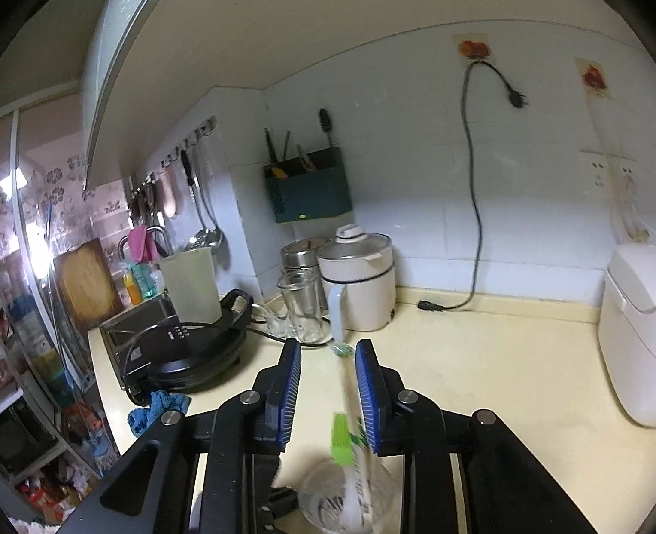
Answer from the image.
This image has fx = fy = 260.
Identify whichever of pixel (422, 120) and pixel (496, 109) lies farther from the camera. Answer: pixel (422, 120)
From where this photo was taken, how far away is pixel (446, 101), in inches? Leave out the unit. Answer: 17.2
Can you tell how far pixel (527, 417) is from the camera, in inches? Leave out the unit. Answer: 10.2
